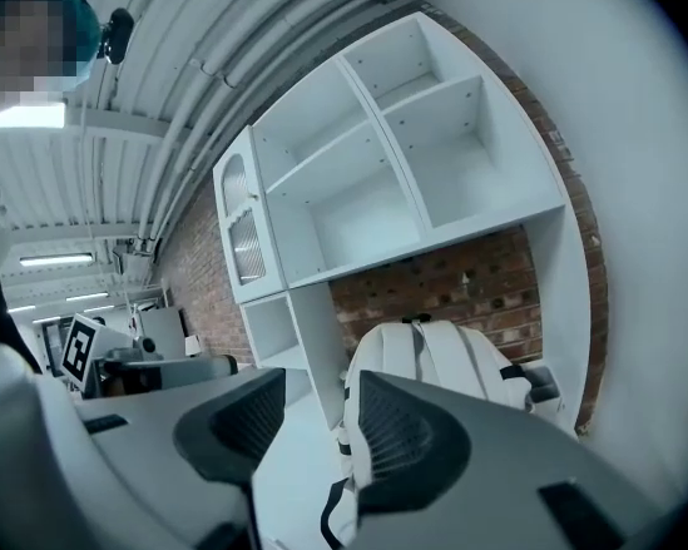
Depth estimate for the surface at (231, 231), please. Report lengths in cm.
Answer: Close to 65.7 centimeters.
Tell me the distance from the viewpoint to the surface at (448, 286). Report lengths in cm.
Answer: Roughly 61.9 centimeters from the viewpoint.
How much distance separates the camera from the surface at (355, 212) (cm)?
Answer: Its depth is about 68.5 centimeters.
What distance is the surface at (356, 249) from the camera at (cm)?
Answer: Approximately 69.7 centimeters.
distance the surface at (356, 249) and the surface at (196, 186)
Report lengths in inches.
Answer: My estimate is 74.7 inches.
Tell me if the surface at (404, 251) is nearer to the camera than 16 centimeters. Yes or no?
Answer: no
